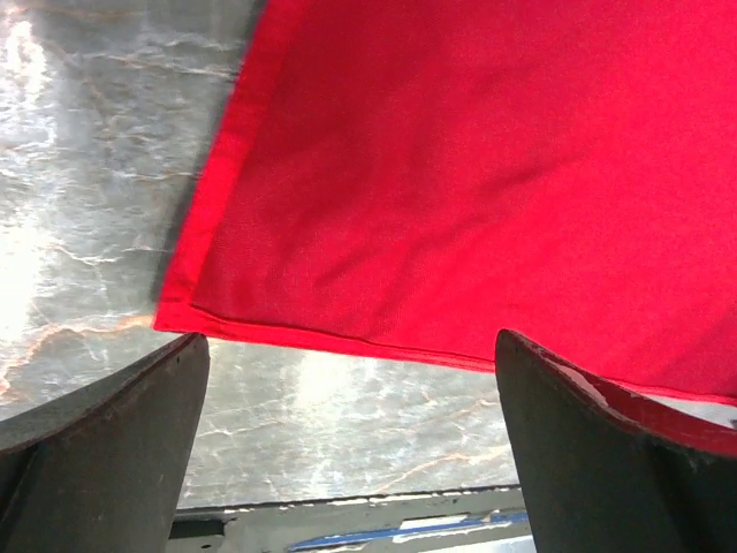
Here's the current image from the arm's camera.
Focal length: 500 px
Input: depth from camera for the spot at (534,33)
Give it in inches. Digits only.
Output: 5.3
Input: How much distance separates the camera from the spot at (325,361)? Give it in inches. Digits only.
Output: 8.4
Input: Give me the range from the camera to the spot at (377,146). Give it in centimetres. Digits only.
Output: 14.4
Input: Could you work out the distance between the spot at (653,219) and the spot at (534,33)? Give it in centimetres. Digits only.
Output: 11.1
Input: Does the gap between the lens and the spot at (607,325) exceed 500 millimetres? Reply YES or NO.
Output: NO.
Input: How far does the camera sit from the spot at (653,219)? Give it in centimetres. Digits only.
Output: 20.7
